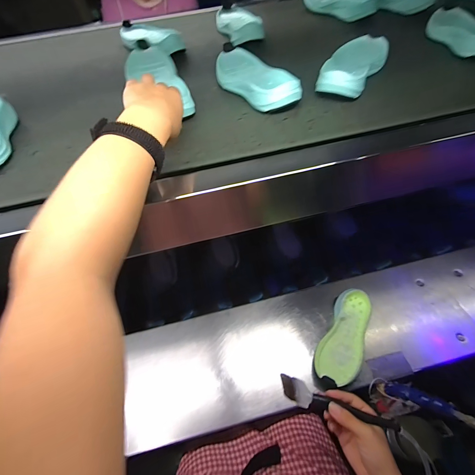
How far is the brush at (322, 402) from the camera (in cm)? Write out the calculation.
Edges: (280, 377), (399, 430)
Physical size across the view ≈ 19.2 cm
Size in the image = √((399 − 280)² + (430 − 377)²) = 130 px
Focal length ≈ 260 px
Distance = focal length × physical size / size in the image = 260 × 19.2 / 130 = 38.4 cm
